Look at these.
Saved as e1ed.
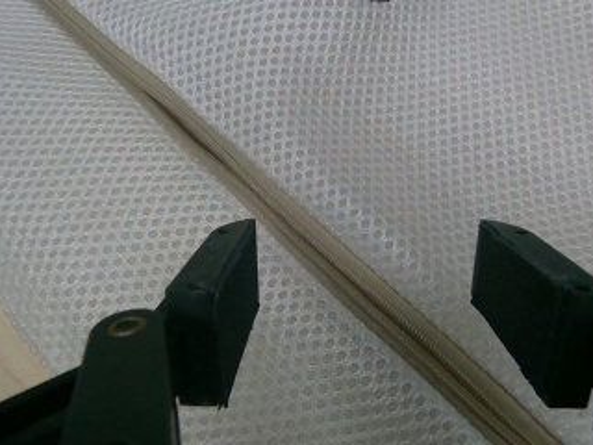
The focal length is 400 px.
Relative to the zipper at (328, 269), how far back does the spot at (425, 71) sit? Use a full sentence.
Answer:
The spot at (425, 71) is farther from the camera than the zipper at (328, 269) by 21 mm.
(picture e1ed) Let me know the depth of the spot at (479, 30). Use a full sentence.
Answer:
The range from the camera to the spot at (479, 30) is 162 mm.
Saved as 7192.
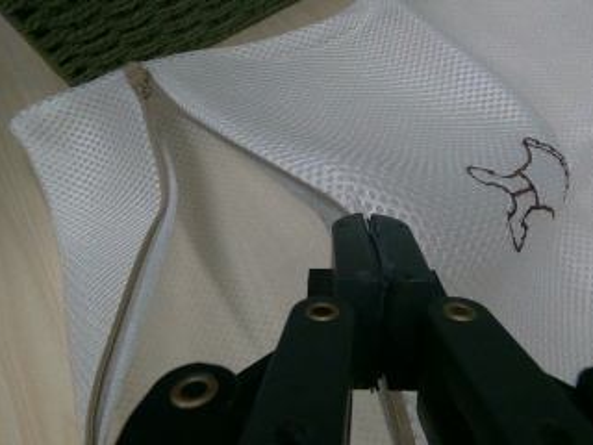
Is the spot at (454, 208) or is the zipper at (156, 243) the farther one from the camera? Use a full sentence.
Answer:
Of the spot at (454, 208) and the zipper at (156, 243), the one sitting further away is the zipper at (156, 243).
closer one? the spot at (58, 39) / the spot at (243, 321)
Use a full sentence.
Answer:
Comparing the spot at (58, 39) with the spot at (243, 321), the nearer to the camera is the spot at (243, 321).
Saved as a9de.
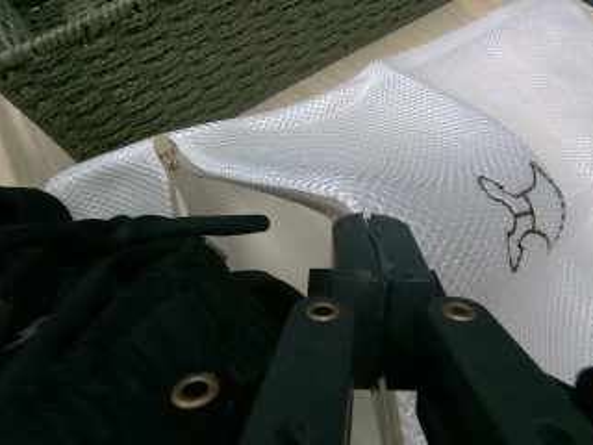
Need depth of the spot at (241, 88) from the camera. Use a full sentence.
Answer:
The camera is separated from the spot at (241, 88) by 321 mm.
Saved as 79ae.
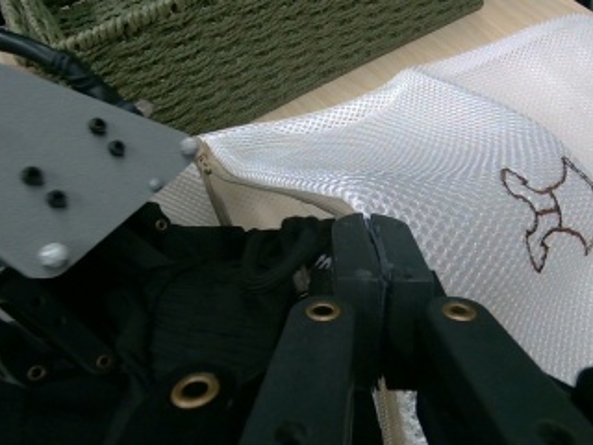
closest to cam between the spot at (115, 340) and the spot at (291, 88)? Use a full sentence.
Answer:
Between the spot at (291, 88) and the spot at (115, 340), the nearer to the camera turns out to be the spot at (115, 340).
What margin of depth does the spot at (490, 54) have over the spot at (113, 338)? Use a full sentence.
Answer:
Behind the spot at (113, 338), at a greater camera distance, sits the spot at (490, 54), by 193 mm.
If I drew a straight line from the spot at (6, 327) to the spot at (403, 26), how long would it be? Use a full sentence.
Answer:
The distance of the spot at (6, 327) from the spot at (403, 26) is about 350 mm.
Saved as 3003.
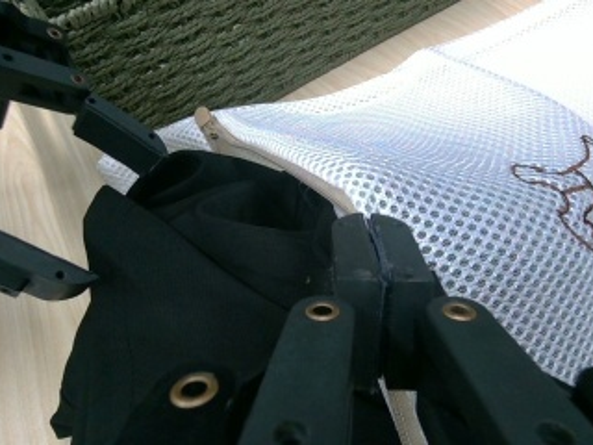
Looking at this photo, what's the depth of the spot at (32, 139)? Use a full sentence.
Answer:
Along the camera's viewing axis, the spot at (32, 139) is 358 mm out.
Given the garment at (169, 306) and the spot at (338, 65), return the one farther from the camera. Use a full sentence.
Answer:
Of the pair the garment at (169, 306) and the spot at (338, 65), the one farther out is the spot at (338, 65).
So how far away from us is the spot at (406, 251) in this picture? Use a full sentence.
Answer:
The depth of the spot at (406, 251) is 88 mm.
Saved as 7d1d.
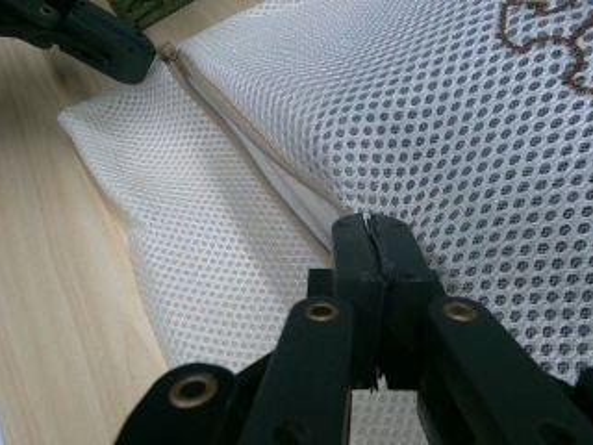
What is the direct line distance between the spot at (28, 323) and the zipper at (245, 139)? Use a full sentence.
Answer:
As the crow flies, the spot at (28, 323) to the zipper at (245, 139) is 137 mm.
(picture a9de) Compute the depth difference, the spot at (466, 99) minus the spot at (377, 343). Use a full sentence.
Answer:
Along the optical axis, the spot at (466, 99) is offset behind the spot at (377, 343) by 230 mm.
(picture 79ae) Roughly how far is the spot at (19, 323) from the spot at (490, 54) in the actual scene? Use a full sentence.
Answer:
The segment joining the spot at (19, 323) and the spot at (490, 54) has a length of 381 mm.
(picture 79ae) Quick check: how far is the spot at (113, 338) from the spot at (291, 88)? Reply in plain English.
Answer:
Straight-line distance, the spot at (113, 338) to the spot at (291, 88): 252 mm.
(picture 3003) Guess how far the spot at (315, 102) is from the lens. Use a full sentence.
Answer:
The z-distance from the camera to the spot at (315, 102) is 277 mm.
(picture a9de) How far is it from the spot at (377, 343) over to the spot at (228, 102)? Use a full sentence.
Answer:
As the crow flies, the spot at (377, 343) to the spot at (228, 102) is 279 mm.
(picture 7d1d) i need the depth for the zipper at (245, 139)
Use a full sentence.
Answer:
The zipper at (245, 139) is at a depth of 204 mm.
